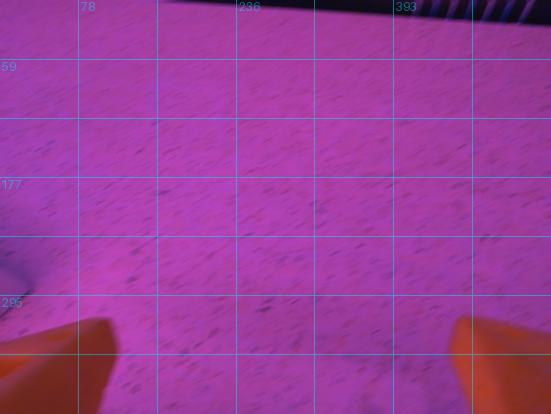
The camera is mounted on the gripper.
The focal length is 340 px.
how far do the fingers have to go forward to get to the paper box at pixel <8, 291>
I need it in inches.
about 2.8 inches
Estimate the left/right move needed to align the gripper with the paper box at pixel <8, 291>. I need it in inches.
left 5.6 inches
